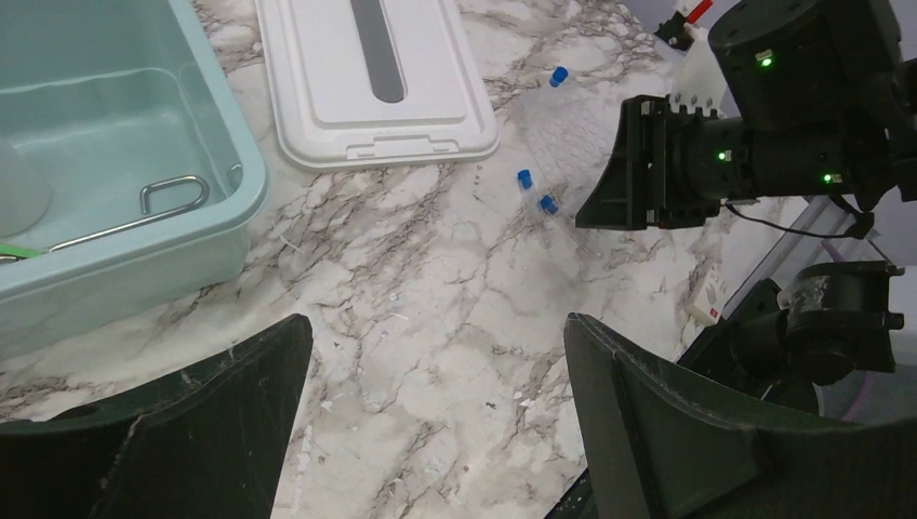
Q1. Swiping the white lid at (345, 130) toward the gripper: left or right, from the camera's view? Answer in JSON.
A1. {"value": "right"}

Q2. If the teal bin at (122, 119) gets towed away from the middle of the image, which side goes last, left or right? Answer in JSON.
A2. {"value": "right"}

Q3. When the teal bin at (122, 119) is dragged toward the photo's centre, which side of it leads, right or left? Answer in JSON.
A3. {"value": "right"}

